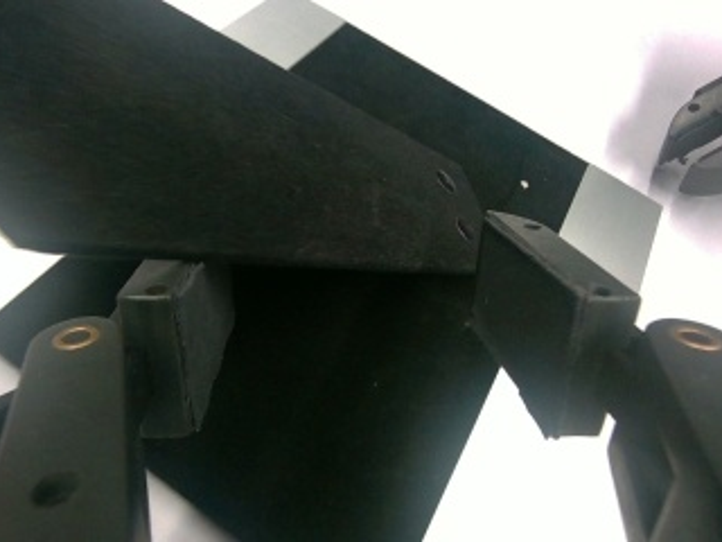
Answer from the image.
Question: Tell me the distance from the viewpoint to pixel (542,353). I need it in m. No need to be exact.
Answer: ~0.08 m

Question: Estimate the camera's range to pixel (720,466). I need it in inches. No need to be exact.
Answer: ~2 in

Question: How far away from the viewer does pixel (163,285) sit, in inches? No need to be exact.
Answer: ~3 in

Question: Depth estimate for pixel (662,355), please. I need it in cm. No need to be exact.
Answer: ~7 cm

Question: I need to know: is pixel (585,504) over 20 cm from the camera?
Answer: No

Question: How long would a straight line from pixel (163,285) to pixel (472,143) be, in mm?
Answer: ~130 mm

